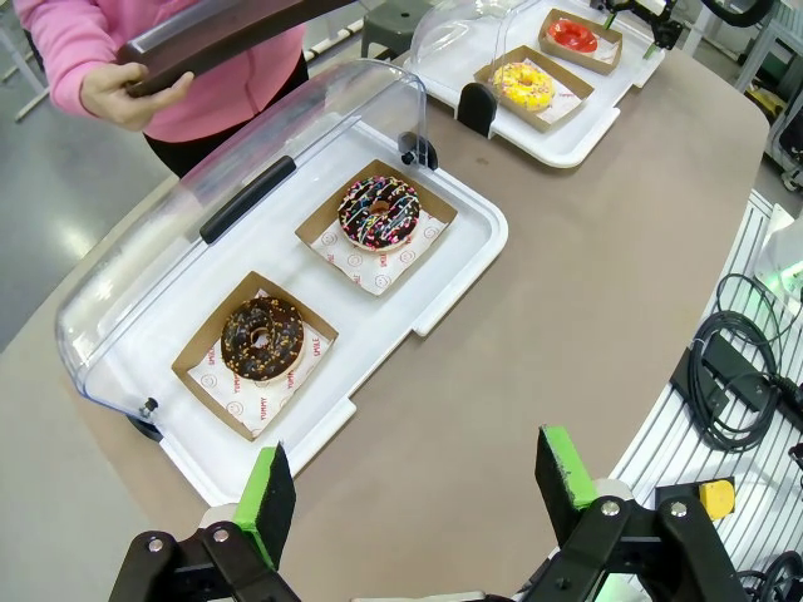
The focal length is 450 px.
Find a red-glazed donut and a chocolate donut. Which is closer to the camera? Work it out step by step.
Red-glazed donut: pixel (570, 34), depth ≈ 64.8 cm
Chocolate donut: pixel (271, 319), depth ≈ 45.7 cm
Comparison: 45.7 < 64.8
Closer: chocolate donut
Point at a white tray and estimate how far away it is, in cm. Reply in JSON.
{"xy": [449, 68], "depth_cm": 64.8}
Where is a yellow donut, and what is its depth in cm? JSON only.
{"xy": [528, 87], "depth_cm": 59.2}
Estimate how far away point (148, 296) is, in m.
0.347
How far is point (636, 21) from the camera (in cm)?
73.5
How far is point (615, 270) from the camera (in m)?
0.521
